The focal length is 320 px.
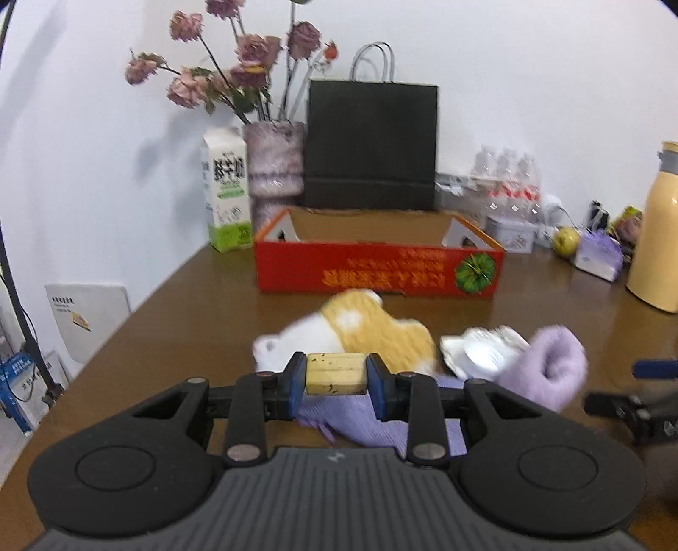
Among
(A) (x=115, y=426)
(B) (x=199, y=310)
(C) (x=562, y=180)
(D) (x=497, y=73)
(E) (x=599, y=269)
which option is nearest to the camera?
(A) (x=115, y=426)

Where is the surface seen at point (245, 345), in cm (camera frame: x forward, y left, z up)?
(30.2, 9.2, -6.2)

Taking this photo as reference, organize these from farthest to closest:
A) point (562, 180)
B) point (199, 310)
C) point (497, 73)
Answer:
point (562, 180) → point (497, 73) → point (199, 310)

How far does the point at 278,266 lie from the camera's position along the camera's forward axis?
39.3 centimetres

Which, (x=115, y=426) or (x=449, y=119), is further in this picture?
(x=449, y=119)

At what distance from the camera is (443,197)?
0.594m

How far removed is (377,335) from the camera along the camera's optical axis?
22.5cm

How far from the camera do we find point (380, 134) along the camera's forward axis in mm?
548

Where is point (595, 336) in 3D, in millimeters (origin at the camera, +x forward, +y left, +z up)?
(301, -330, -68)

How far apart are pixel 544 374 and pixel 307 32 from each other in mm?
570

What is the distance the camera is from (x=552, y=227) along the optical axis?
0.662 meters

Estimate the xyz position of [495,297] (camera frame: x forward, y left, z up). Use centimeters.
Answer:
(40.6, -22.3, -2.0)

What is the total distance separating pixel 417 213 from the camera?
58.0cm

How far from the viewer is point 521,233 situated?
59.5cm

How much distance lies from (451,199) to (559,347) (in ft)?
1.487

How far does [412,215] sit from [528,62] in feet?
1.816

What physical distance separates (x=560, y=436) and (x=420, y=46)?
2.546 feet

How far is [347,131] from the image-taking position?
21.61 inches

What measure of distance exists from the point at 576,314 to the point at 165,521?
19.30 inches

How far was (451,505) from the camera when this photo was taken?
0.140 ft

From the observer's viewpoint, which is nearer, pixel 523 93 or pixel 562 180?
pixel 523 93

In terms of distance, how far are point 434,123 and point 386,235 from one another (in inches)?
9.45

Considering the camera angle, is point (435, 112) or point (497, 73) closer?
point (435, 112)
